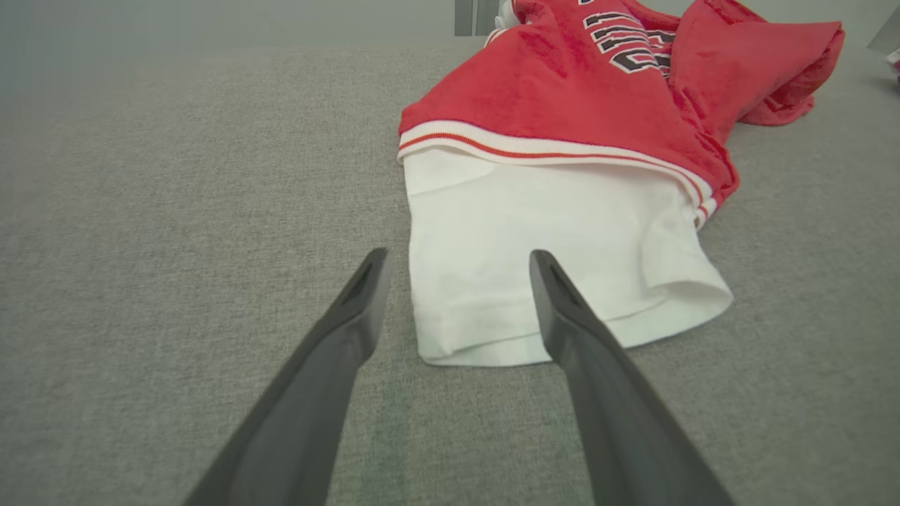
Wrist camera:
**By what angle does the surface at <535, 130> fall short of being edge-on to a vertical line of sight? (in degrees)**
Approximately 80°.

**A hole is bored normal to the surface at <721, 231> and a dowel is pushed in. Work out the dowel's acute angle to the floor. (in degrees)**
Approximately 90°.

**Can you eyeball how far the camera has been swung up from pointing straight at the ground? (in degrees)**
Approximately 34°.

